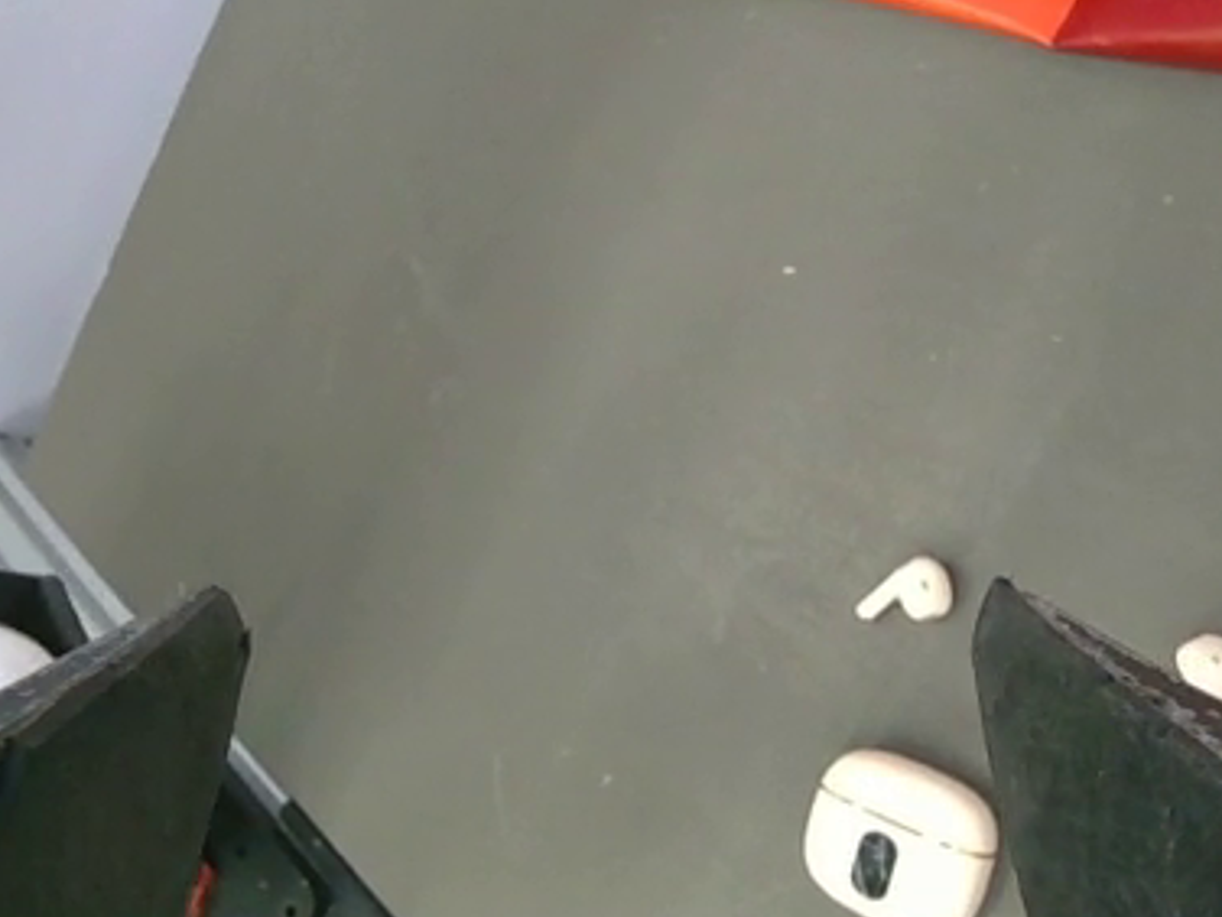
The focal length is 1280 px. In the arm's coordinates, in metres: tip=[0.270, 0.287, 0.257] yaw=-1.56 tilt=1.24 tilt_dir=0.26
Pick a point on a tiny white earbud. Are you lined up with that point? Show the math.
Tiny white earbud: at (1220, 664)
Where the gripper would land if lowered straight down: (1144, 736)
Error right in the picture: about 0.023 m
Error up in the picture: about 0.016 m
Picture right, in the arm's axes = (cos(yaw), sin(yaw)) = (cos(-1.56), sin(-1.56)) = (0.011, -1.000)
Picture up, in the arm's axes = (-sin(yaw), cos(yaw)) = (1.000, 0.011)
Move = error right * picture right + error up * picture up = 0.023 * (0.011, -1.000) + 0.016 * (1.000, 0.011) = (0.016, -0.023) m
Target = tip + move = (0.270, 0.287) + (0.016, -0.023) = (0.286, 0.264) m
Length of the move = sqrt(0.016^2 + (-0.023)^2) = 0.028 m
Lined up (within 0.02 m)? 0.028 >= 0.02, so no
